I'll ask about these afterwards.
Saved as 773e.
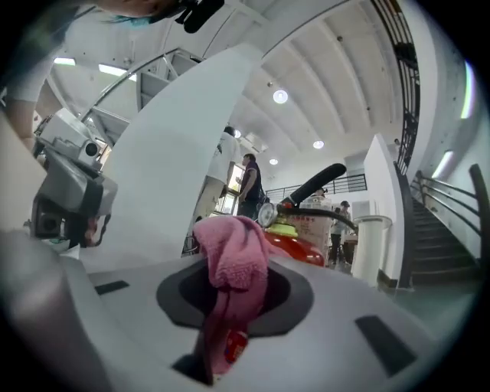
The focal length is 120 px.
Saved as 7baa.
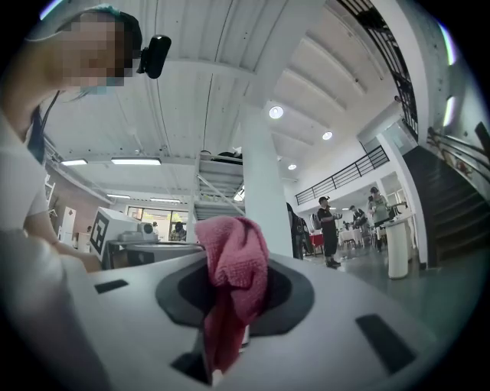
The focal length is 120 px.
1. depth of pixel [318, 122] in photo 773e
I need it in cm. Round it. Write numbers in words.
Five hundred twelve centimetres
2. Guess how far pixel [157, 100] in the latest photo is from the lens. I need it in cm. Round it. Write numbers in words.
One hundred seventeen centimetres
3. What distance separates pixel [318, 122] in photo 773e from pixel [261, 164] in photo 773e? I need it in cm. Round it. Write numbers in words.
Four hundred sixty-three centimetres
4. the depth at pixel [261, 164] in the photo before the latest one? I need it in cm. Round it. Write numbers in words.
Eight hundred forty-one centimetres
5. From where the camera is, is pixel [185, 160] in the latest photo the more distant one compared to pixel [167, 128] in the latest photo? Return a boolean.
True
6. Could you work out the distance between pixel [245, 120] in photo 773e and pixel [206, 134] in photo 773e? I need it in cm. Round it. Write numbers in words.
Six hundred sixty-five centimetres
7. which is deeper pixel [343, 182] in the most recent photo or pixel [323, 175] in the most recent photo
Pixel [323, 175] in the most recent photo
